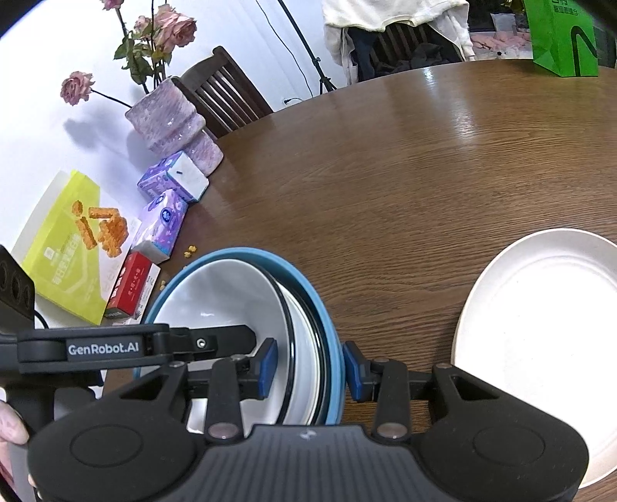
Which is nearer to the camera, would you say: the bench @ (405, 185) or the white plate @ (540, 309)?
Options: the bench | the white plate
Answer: the white plate
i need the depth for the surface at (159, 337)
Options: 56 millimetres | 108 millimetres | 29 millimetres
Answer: 108 millimetres
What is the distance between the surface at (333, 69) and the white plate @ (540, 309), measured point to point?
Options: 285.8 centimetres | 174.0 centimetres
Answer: 174.0 centimetres
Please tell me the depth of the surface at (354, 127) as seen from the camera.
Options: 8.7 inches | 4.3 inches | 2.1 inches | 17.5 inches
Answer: 17.5 inches
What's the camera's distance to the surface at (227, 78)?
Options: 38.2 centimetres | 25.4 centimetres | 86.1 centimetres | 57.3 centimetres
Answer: 86.1 centimetres
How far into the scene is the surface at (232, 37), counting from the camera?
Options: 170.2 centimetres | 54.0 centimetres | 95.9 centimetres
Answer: 95.9 centimetres
